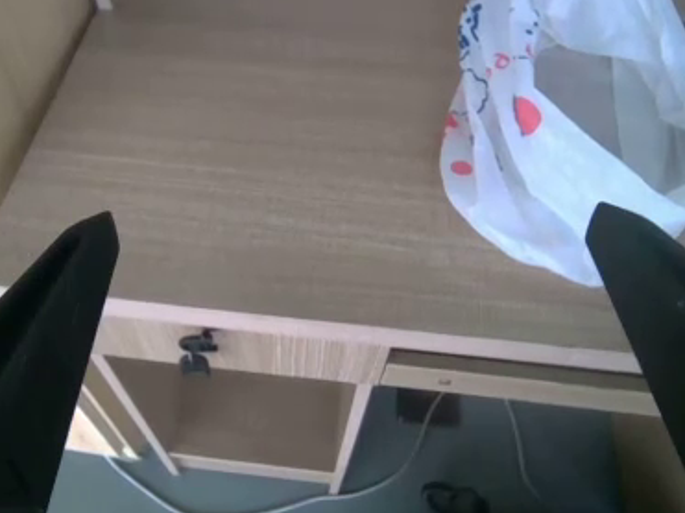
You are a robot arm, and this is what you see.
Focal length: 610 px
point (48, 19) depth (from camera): 52 cm
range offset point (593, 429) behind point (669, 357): 103 cm
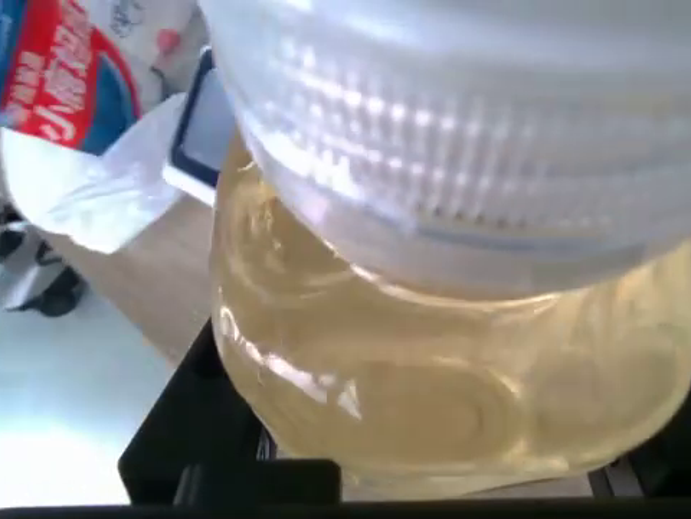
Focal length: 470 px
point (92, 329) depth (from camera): 180 cm
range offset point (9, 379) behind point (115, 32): 150 cm
